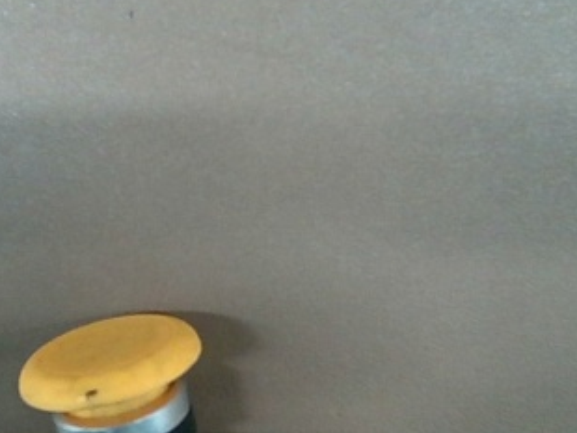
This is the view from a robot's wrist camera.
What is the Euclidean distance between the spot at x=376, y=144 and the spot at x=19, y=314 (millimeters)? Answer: ~89 millimeters
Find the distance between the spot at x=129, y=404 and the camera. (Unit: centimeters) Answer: ~13.5 centimeters
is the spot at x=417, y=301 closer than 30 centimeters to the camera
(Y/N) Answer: Y
